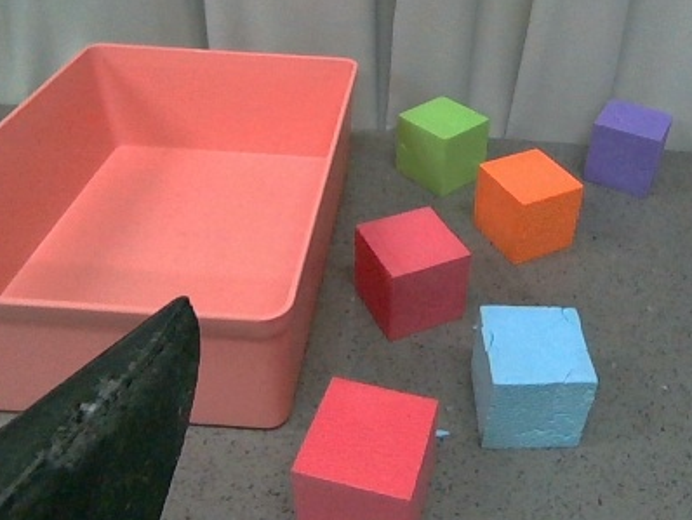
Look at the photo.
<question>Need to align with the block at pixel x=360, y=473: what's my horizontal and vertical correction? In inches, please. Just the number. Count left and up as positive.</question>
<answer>1.5, -8.3</answer>
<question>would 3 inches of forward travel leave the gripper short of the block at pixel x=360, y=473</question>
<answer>Yes.</answer>
